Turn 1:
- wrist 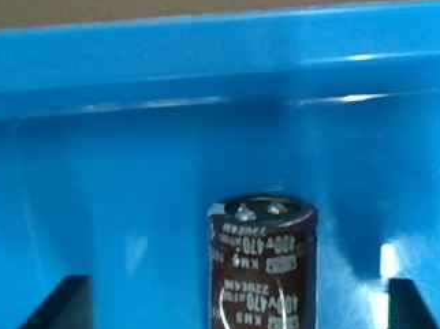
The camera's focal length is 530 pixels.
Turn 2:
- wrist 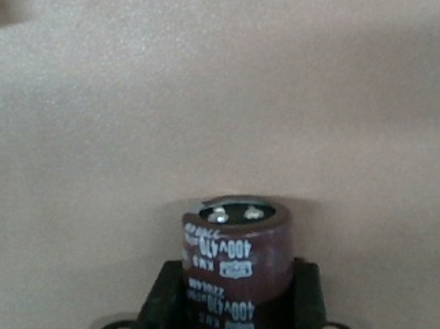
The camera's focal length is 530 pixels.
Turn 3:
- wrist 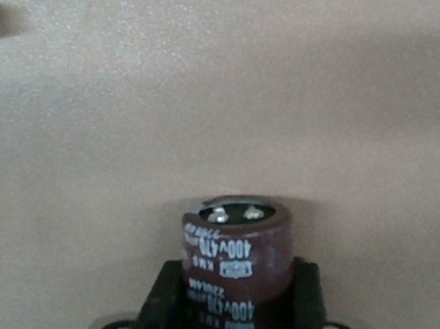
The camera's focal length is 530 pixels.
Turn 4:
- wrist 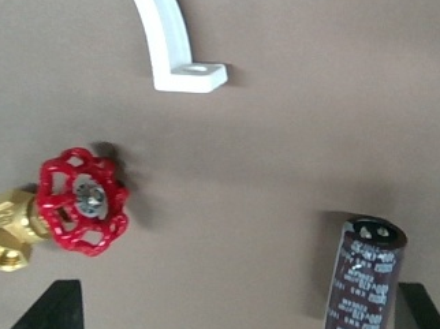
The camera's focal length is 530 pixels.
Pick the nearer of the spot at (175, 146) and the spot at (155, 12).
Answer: spot at (155, 12)
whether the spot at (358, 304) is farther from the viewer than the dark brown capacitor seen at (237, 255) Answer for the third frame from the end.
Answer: Yes
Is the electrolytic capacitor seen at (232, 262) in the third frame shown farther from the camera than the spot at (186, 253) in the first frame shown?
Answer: No
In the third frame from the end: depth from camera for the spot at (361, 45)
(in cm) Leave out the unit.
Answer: 14.6
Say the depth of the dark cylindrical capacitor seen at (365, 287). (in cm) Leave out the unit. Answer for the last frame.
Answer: 24.1
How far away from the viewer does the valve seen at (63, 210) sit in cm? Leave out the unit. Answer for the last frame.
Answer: 24.9
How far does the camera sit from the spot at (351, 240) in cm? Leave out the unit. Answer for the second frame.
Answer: 15.9
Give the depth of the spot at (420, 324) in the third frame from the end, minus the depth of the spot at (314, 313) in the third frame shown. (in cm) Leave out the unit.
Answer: 2.8
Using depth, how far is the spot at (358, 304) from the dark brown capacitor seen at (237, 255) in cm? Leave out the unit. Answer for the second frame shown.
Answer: 5.3
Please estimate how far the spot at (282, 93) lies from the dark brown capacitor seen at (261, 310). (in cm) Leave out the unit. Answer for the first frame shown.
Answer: 5.9
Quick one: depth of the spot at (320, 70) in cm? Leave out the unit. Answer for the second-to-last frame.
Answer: 15.1
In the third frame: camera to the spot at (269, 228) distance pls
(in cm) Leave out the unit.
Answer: 13.4
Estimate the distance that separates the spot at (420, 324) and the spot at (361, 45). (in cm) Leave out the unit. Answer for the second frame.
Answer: 8.6
